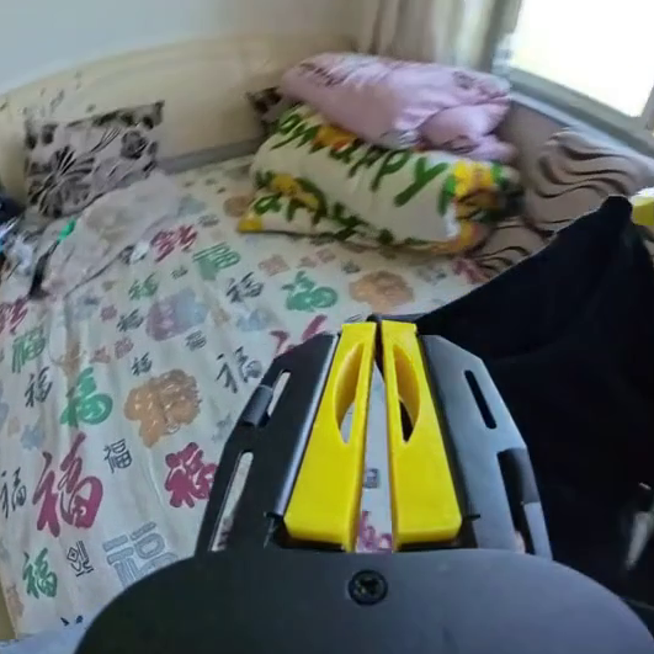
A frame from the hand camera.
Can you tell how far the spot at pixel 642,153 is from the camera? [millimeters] 793 millimeters
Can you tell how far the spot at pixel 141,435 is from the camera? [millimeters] 747 millimeters
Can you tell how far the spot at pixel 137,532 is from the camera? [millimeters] 601 millimeters
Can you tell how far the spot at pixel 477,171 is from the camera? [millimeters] 991 millimeters
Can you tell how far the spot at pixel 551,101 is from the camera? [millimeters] 1020 millimeters
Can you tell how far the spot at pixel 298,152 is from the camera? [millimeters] 1220 millimeters
